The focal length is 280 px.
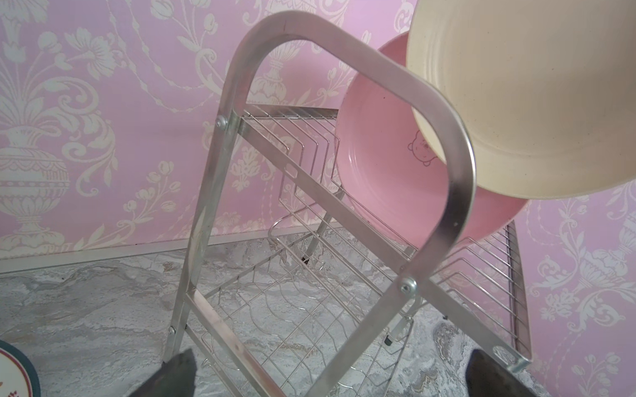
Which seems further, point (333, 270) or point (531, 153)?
point (333, 270)

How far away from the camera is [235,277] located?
1.660 feet

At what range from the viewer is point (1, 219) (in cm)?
37.5

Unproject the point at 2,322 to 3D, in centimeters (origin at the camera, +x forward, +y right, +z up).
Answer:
(33.5, -36.3, -13.5)

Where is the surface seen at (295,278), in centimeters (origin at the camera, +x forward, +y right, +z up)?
(57.7, -4.6, -15.5)

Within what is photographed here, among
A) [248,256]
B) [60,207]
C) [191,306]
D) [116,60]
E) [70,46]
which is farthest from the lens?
[248,256]

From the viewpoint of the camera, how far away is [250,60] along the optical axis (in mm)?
182

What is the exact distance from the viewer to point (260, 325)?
465mm

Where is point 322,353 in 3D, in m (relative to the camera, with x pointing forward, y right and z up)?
(0.462, 0.008, -0.244)

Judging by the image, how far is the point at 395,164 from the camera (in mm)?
312

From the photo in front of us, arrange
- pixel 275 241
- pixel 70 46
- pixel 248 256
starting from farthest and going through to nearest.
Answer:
pixel 275 241, pixel 248 256, pixel 70 46

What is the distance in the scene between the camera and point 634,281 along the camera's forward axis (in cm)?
56.2

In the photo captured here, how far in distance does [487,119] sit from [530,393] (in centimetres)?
20.5

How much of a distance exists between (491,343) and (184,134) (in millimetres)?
444

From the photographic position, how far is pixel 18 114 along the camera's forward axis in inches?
12.76

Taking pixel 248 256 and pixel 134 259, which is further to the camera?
pixel 248 256

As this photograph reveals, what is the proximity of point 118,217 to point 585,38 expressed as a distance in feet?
1.915

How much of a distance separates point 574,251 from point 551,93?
2.125 feet

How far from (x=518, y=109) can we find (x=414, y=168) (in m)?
0.110

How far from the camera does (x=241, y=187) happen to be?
0.559 m

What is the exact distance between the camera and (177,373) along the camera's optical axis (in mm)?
84

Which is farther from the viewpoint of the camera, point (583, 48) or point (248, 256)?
point (248, 256)

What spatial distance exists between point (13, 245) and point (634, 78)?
2.229ft
